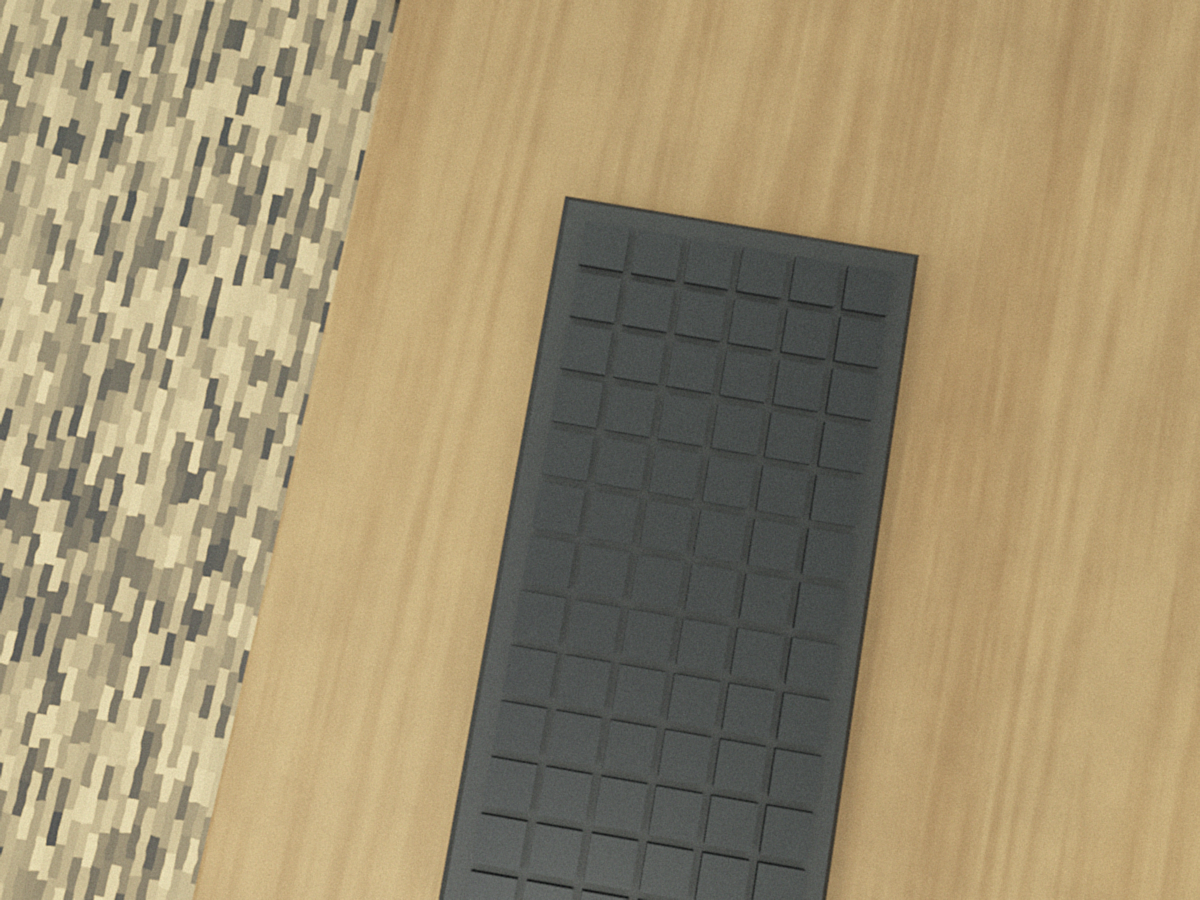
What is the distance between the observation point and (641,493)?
0.359 metres

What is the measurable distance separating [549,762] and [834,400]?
0.524 ft

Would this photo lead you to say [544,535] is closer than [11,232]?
Yes

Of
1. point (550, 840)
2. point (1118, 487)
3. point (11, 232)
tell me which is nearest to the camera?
point (550, 840)

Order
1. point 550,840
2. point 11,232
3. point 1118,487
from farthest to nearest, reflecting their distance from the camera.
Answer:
point 11,232 → point 1118,487 → point 550,840

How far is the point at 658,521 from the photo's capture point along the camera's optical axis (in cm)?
35.5

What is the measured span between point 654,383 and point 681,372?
10 mm

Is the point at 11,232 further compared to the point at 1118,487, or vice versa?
the point at 11,232

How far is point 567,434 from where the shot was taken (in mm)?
358

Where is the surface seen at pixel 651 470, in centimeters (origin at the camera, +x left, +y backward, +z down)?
(-1.8, -35.9, 0.7)

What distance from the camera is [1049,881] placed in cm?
36.0

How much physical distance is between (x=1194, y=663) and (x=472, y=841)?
0.264 m

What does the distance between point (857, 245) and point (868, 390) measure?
5.4 centimetres

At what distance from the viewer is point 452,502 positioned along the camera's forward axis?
1.221ft

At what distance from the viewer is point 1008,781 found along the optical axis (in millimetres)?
363

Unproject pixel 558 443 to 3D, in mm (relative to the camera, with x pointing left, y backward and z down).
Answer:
(15, -357, -2)

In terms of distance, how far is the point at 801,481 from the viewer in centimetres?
35.6

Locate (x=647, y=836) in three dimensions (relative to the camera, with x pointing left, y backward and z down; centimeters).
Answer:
(-1.6, -34.7, 13.1)

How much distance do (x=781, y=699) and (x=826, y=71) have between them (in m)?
0.234

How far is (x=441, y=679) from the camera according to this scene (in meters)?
0.366

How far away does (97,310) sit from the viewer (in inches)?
51.50

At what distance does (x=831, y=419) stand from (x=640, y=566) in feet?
0.280
